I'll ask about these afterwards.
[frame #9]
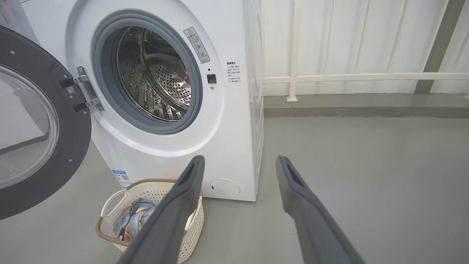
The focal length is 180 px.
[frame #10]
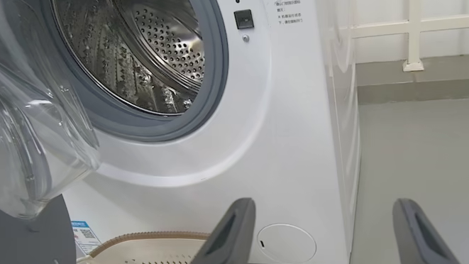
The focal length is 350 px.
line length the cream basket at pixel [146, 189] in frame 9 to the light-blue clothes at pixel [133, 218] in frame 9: 111mm.
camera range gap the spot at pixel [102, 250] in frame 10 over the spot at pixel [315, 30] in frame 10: 247mm.
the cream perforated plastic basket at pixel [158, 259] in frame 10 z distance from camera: 653mm.
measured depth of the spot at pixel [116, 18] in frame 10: 751mm.
